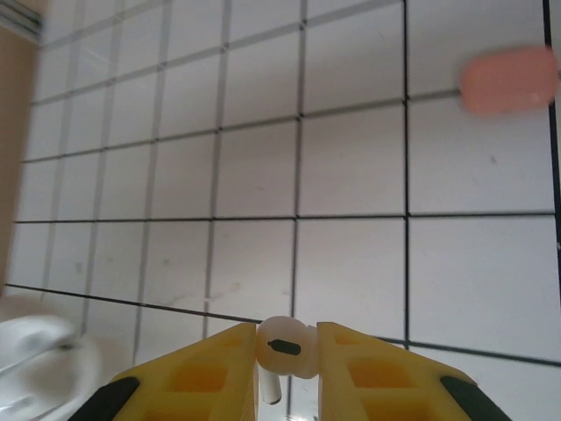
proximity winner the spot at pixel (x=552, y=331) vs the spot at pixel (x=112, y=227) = spot at pixel (x=552, y=331)
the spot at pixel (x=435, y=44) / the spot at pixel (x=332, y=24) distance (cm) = 10
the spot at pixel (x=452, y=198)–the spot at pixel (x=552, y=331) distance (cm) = 11
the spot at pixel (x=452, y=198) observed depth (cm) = 27
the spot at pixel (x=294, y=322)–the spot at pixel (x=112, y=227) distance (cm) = 42
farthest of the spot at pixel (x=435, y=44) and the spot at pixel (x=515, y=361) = spot at pixel (x=435, y=44)
